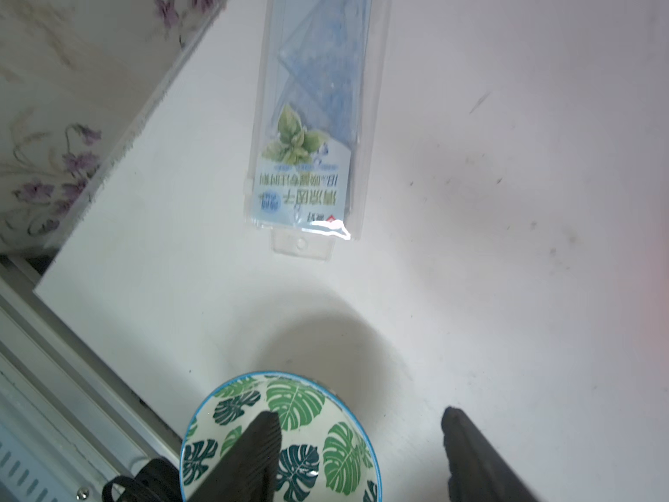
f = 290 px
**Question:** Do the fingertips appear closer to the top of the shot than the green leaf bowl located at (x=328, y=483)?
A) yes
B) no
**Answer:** A

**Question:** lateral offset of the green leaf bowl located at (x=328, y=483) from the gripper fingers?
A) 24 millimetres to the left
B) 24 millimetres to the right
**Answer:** A

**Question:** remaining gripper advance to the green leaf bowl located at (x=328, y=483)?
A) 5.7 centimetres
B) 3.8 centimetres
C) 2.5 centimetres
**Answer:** A

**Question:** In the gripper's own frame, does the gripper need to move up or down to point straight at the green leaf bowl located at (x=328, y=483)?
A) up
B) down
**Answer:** B

